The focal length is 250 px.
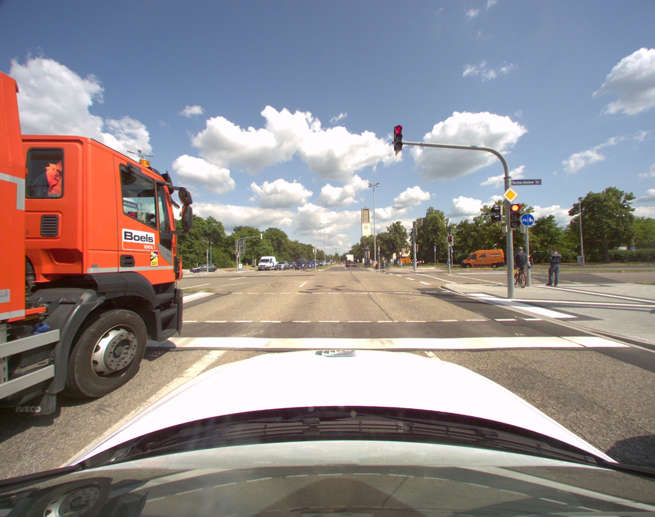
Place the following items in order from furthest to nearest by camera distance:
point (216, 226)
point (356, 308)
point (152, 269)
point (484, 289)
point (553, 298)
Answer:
point (216, 226), point (484, 289), point (553, 298), point (356, 308), point (152, 269)

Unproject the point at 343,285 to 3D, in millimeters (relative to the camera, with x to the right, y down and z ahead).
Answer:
(596, 1532, 13477)

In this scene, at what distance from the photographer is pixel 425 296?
9.26 metres

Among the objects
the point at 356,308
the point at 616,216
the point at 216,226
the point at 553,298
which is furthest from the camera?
the point at 216,226

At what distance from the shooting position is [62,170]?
250cm

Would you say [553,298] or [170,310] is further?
[553,298]

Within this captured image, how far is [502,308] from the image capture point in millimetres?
6931

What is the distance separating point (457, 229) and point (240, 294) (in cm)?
7057

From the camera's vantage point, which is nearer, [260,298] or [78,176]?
[78,176]

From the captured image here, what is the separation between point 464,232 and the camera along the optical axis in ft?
162

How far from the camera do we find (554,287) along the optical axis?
11.0 meters

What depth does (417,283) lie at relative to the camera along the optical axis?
1356 cm

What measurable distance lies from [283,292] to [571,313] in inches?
367

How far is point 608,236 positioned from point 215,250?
223ft

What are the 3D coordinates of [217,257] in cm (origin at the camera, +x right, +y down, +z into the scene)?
(-2656, 1, 5677)

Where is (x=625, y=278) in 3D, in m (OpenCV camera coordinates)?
(16.21, 1.18, 13.56)

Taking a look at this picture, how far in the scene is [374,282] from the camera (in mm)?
14519

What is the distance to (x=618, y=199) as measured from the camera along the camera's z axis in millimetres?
31703

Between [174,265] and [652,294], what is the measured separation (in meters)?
14.5

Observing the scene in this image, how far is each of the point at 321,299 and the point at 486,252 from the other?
101ft

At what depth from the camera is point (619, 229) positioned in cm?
3096

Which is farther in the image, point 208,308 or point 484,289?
point 484,289

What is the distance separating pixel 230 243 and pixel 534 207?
62.3 metres
